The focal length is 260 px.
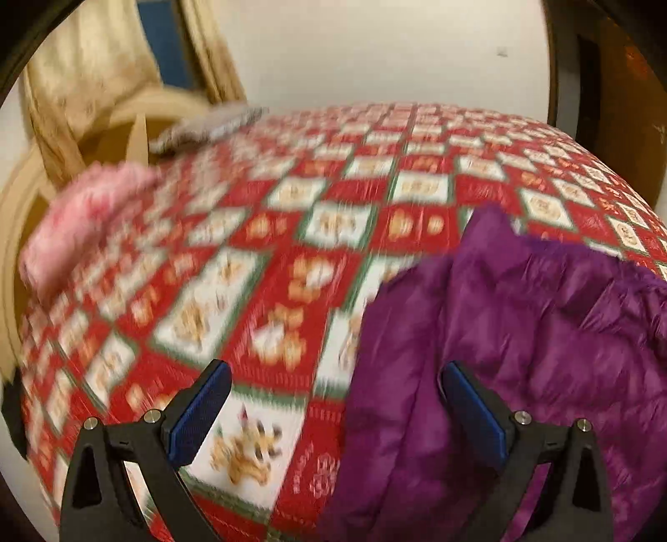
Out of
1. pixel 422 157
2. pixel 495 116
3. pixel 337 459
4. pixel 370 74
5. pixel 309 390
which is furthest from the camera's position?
pixel 370 74

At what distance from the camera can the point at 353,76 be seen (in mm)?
1472

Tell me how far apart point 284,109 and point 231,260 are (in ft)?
6.995

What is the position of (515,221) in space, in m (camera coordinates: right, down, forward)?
(0.217, -0.080, 0.249)

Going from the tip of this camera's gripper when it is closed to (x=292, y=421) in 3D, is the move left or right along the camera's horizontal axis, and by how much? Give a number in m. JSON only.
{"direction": "left", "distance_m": 0.029}

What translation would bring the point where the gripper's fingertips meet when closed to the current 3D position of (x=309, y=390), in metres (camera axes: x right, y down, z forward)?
(-0.019, 0.037, 0.037)

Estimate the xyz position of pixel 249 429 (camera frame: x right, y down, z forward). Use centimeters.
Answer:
(-6.0, 9.8, 15.1)

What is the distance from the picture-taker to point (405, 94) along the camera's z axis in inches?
58.98

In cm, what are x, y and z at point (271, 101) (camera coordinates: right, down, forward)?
(-55.4, -159.4, 173.1)

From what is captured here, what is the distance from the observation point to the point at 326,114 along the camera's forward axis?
879 millimetres

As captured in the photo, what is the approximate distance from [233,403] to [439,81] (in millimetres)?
2188

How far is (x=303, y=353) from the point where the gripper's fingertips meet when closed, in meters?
0.066

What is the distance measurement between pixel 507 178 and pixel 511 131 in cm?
47.9

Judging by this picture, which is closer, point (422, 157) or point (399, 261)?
point (399, 261)

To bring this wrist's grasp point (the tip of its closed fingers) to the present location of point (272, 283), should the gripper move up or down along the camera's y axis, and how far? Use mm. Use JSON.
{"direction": "up", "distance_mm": 39}

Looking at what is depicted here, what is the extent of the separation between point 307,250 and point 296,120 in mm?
904

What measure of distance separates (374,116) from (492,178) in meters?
0.589

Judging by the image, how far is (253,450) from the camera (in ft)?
0.458

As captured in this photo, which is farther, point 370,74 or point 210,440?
point 370,74

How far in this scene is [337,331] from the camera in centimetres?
19.8

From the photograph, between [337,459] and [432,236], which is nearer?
[337,459]

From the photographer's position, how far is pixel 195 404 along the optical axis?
0.234ft

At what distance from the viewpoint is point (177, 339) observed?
20.6cm

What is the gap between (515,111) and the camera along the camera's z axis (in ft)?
4.260

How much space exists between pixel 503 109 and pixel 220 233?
222.4cm

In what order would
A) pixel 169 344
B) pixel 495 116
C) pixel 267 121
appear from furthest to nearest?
pixel 267 121, pixel 495 116, pixel 169 344

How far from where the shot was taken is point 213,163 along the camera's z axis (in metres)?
0.638
